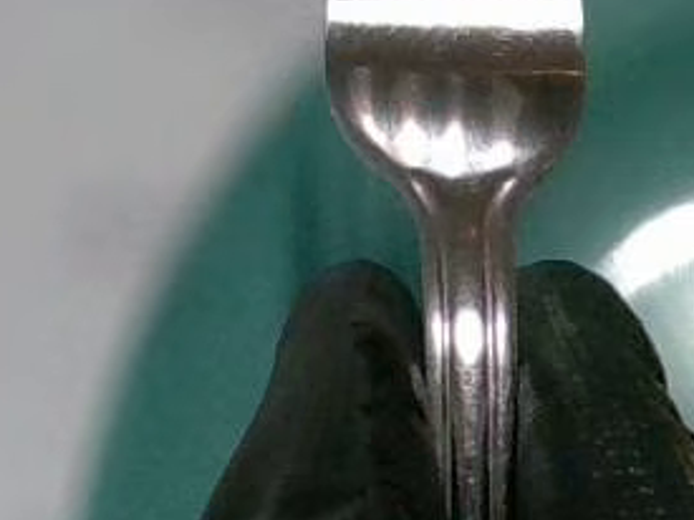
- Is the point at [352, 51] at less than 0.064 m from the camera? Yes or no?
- no
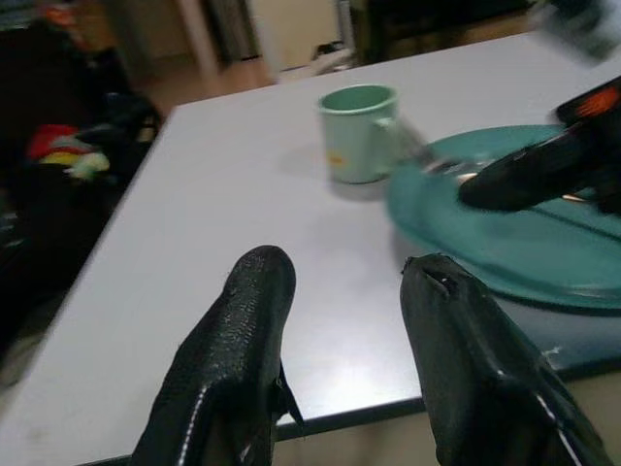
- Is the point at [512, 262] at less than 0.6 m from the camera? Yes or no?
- yes
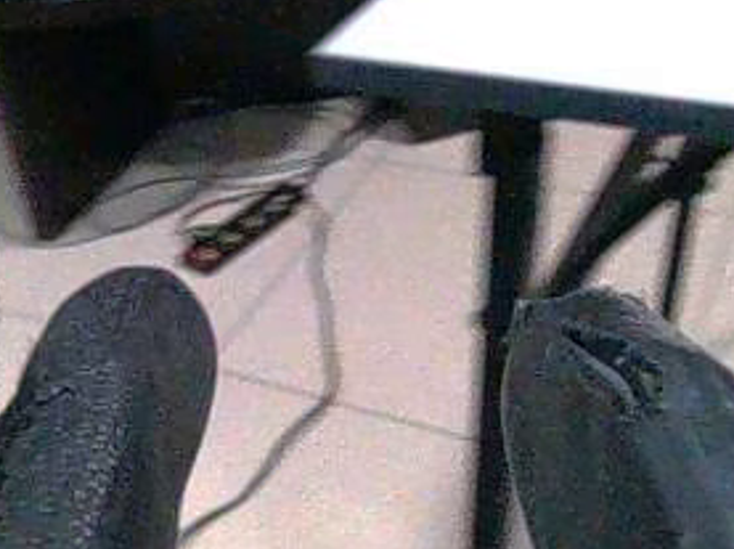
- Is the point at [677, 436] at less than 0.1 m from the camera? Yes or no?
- yes
